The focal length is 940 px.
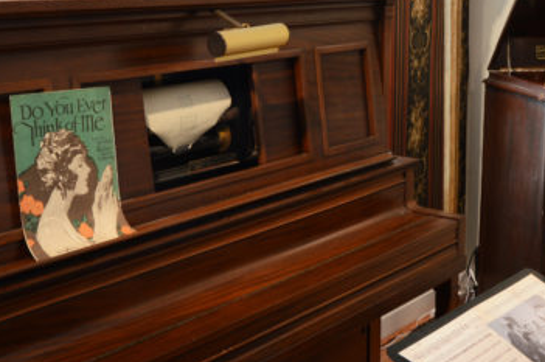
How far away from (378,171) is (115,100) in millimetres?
841

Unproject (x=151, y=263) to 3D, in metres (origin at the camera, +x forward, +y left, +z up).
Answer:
(1.83, 0.23, -0.16)

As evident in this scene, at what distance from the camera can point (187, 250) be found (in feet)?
6.24

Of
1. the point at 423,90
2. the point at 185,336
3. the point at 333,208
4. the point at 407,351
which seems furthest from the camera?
the point at 423,90

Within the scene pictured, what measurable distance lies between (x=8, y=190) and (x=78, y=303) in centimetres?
23

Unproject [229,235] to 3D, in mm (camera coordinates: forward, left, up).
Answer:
(2002, 89, -113)

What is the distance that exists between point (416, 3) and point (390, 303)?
1.92 meters

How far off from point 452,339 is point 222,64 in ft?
2.71

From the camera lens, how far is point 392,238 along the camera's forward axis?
7.57 feet

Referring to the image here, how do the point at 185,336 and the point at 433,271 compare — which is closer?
the point at 185,336

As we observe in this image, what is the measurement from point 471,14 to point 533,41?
1.62 feet

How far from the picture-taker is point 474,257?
412cm

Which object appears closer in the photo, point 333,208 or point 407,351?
point 407,351

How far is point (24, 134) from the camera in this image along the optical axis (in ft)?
5.41

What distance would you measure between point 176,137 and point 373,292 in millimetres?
567

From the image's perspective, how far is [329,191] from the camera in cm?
227

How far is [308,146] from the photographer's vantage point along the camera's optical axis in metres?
2.25

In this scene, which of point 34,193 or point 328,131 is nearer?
point 34,193

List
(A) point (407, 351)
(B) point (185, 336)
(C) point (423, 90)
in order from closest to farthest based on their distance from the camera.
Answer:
(A) point (407, 351) < (B) point (185, 336) < (C) point (423, 90)

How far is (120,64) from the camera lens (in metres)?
1.80

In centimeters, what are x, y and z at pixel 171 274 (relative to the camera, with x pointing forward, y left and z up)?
(187, 19, -18)

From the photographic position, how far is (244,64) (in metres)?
2.11

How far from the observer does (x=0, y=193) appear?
1.63 meters
